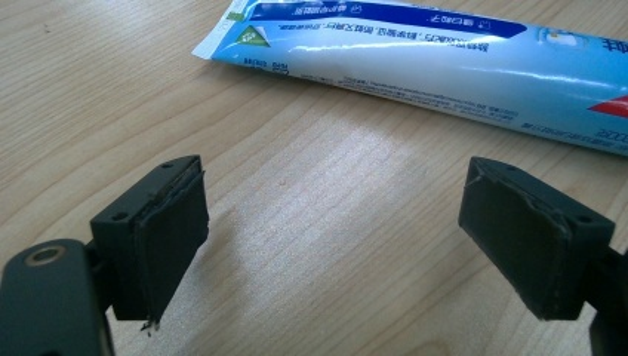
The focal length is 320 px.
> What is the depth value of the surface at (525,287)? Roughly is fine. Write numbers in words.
eight centimetres
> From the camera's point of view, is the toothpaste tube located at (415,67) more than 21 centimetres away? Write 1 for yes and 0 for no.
0
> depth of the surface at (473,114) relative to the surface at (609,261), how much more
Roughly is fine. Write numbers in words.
six centimetres
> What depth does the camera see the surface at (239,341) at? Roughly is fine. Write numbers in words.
ten centimetres
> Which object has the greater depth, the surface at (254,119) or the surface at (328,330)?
the surface at (254,119)
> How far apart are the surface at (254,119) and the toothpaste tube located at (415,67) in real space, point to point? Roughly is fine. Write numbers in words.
seven centimetres
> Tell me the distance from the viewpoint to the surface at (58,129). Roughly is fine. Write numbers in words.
thirteen centimetres
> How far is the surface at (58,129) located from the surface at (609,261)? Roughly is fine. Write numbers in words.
eighteen centimetres
